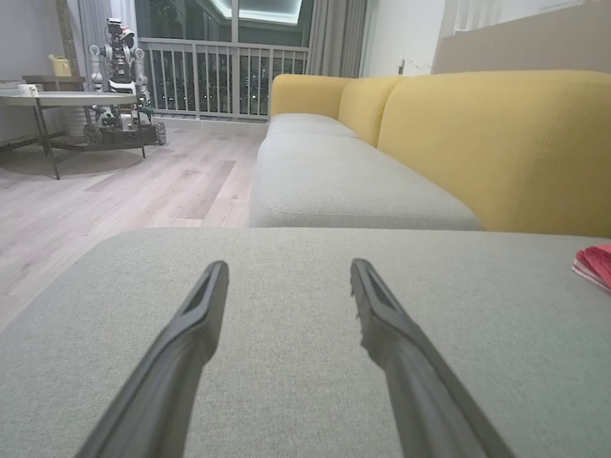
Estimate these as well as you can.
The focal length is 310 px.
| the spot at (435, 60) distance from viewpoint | 181.7 centimetres. |
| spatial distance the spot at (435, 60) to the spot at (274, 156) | 129.4 centimetres. |
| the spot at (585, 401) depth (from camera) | 25.3 centimetres. |
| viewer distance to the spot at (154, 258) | 40.0 centimetres. |
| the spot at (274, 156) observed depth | 111.9 centimetres. |
